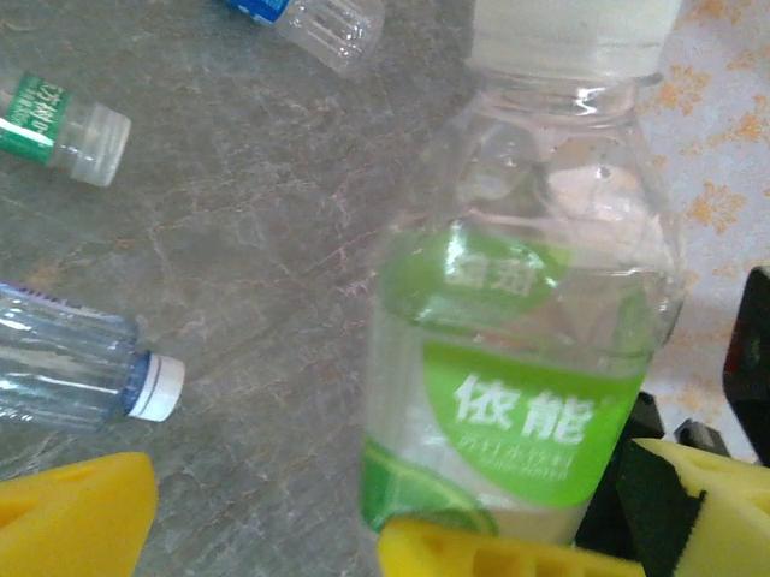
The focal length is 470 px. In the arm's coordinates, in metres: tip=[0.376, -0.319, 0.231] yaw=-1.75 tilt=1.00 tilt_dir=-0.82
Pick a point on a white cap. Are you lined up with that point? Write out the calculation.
White cap: at (158, 387)
Going straight down, the gripper lands at: (115, 444)
Offset right in the image ~ 0.004 m
Offset up in the image ~ 0.027 m
Image right, in the arm's axes = (cos(yaw), sin(yaw)) = (cos(-1.75), sin(-1.75)) = (-0.178, -0.984)
Image up, in the arm's axes = (-sin(yaw), cos(yaw)) = (0.984, -0.178)
Move = offset right * image right + offset up * image up = 0.004 * (-0.178, -0.984) + 0.027 * (0.984, -0.178) = (0.026, -0.009) m
New position = tip + move = (0.376, -0.319) + (0.026, -0.009) = (0.402, -0.328) m
Distance to move = sqrt(0.026**2 + (-0.009)**2) = 0.028 m
Lined up (within 0.02 m)? 0.028 >= 0.02, so no
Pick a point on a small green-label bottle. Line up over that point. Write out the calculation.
Small green-label bottle: at (60, 126)
Going straight down, the gripper lands at: (115, 444)
Offset right in the image ~ -0.053 m
Offset up in the image ~ 0.144 m
Image right, in the arm's axes = (cos(yaw), sin(yaw)) = (cos(-1.75), sin(-1.75)) = (-0.178, -0.984)
Image up, in the arm's axes = (-sin(yaw), cos(yaw)) = (0.984, -0.178)
Move = offset right * image right + offset up * image up = -0.053 * (-0.178, -0.984) + 0.144 * (0.984, -0.178) = (0.151, 0.027) m
New position = tip + move = (0.376, -0.319) + (0.151, 0.027) = (0.527, -0.292) m
Distance to move = sqrt(0.151**2 + 0.027**2) = 0.153 m
Lined up before the move (within 0.02 m)? 0.153 >= 0.02, so no
